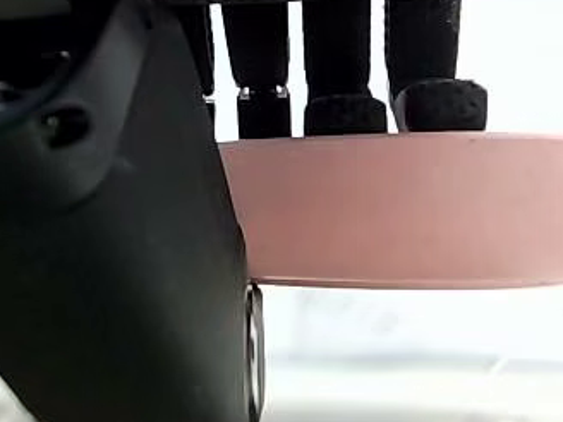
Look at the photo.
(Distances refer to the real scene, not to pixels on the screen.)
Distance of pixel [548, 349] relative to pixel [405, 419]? Just about 4.6 inches.
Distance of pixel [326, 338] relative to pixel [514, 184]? Just about 14.6 inches.
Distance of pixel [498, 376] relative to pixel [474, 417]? Just about 1.4 inches.
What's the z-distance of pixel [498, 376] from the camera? Somewhere near 15.6 inches.
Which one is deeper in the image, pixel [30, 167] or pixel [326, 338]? Pixel [326, 338] is more distant.
